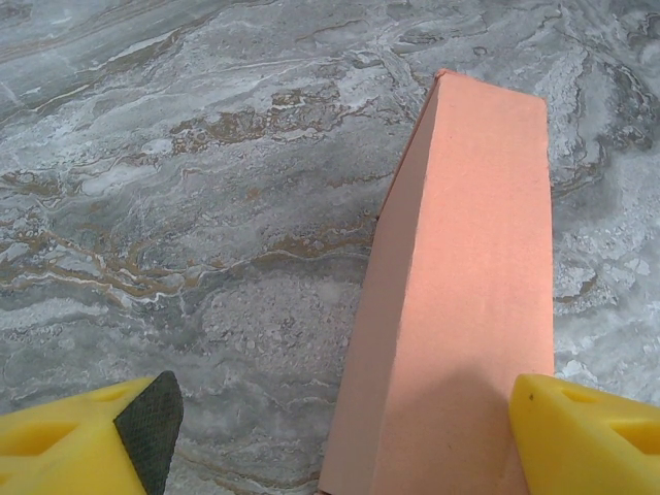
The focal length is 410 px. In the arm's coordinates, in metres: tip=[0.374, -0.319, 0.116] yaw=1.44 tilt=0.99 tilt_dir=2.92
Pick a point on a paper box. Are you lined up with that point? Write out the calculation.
Paper box: at (474, 290)
Going straight down, the gripper lands at: (309, 441)
Error right in the picture ≈ 0.036 m
Error up in the picture ≈ 0.029 m
Picture right, in the arm's axes = (cos(yaw), sin(yaw)) = (cos(1.44), sin(1.44)) = (0.130, 0.991)
Picture up, in the arm's axes = (-sin(yaw), cos(yaw)) = (-0.991, 0.130)
Move = error right × picture right + error up × picture up = 0.036 × (0.130, 0.991) + 0.029 × (-0.991, 0.130) = (-0.024, 0.039) m
New position = tip + move = (0.374, -0.319) + (-0.024, 0.039) = (0.350, -0.280) m
Distance to move = √((-0.024)² + 0.039²) = 0.046 m
Lined up (within 0.02 m)? 0.046 ≥ 0.02, so no
